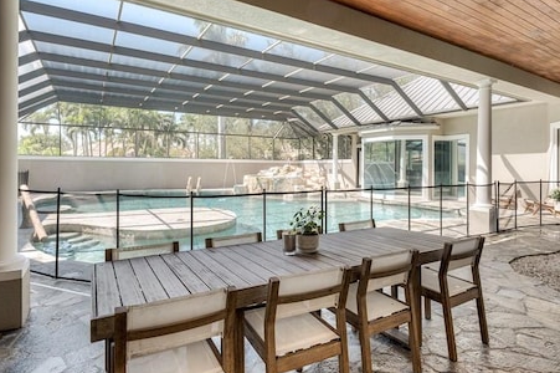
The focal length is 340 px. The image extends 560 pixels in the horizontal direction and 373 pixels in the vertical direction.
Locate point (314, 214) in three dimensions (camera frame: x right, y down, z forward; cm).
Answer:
(28, 21, 276)

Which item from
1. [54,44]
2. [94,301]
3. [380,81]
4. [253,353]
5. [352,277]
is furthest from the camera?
[380,81]

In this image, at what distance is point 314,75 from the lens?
9.24 m

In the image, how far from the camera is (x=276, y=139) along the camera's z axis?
1959 centimetres

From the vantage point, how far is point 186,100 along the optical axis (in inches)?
503

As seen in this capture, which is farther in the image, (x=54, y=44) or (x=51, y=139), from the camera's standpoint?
(x=51, y=139)

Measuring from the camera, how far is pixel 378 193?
13.7 m

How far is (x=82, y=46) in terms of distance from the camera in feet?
21.5

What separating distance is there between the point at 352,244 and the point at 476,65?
15.8 ft

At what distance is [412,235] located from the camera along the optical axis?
3220mm

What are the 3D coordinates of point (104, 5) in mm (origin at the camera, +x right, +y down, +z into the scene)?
(-2566, -2659, 4889)

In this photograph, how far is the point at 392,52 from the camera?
15.6ft

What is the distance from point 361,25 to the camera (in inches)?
163

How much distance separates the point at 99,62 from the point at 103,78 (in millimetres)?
1942

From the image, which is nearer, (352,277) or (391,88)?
(352,277)

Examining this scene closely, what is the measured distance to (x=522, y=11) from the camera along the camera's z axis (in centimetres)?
417

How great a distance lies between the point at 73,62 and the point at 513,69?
9.72 metres

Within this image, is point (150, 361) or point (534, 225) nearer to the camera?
point (150, 361)

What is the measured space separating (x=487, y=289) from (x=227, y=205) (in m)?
9.35

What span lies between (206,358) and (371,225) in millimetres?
2431

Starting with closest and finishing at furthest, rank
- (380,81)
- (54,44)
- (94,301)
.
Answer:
(94,301) → (54,44) → (380,81)

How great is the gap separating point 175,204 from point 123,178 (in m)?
4.38

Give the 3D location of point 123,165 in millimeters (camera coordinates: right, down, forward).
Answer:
(-7390, -1018, 16245)
